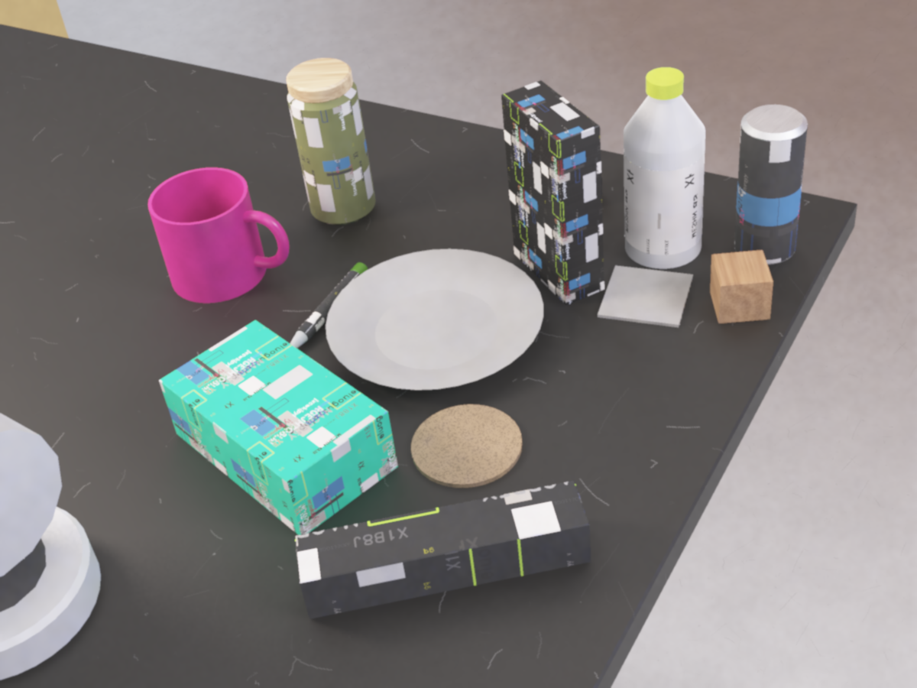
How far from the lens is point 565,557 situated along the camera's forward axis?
2.888ft

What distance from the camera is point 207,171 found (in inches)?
45.74

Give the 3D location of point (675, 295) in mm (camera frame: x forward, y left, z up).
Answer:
(1094, -185, 42)

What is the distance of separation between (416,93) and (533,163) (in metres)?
1.63

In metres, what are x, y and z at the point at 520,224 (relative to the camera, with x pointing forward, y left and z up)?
(1.124, -0.055, 0.105)

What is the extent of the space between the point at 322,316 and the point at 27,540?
0.35m

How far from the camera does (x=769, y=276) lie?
1039 millimetres

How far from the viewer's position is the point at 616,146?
7.894 ft

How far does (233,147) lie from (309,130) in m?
0.23

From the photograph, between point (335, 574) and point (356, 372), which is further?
point (356, 372)

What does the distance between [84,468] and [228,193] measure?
30.1 cm

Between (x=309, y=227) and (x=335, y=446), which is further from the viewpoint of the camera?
(x=309, y=227)

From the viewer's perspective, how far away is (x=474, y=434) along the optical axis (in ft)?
3.24

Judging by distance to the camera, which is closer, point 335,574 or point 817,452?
point 335,574

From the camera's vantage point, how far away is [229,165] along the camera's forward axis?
4.351ft

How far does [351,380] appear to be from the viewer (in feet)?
3.46

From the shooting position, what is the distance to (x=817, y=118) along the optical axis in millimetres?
2412
